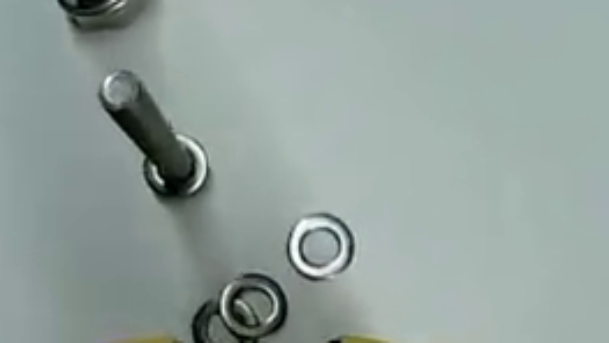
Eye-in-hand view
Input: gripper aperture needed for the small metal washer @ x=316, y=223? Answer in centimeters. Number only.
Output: 1.9
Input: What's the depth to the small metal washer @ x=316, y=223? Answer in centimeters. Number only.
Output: 14.2
